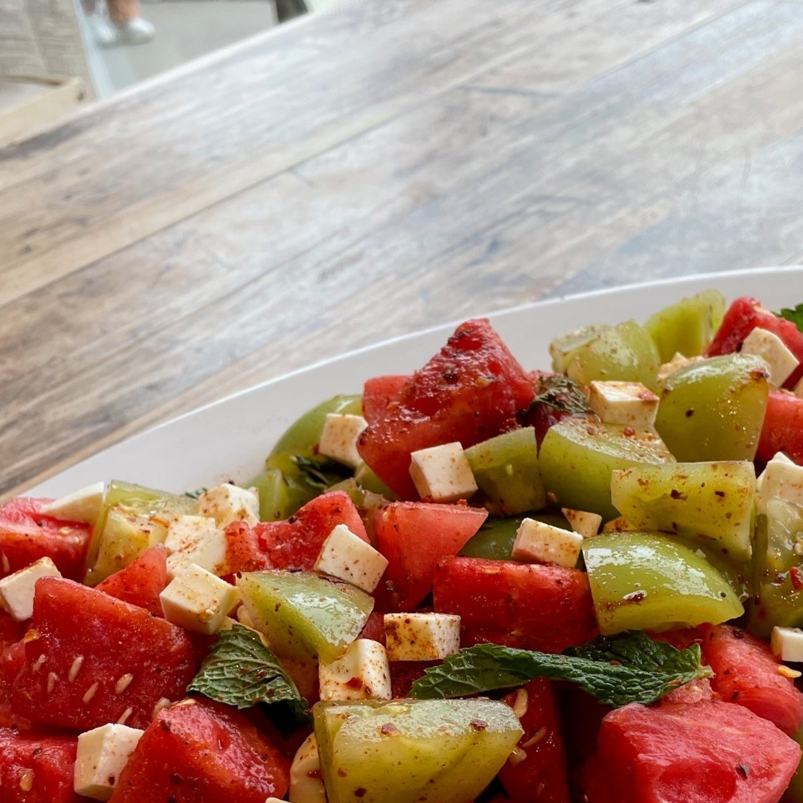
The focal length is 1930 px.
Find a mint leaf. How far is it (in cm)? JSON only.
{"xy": [576, 665], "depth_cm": 33.8}
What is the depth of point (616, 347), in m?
0.422
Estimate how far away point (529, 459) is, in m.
0.381
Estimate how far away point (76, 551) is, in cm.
40.6
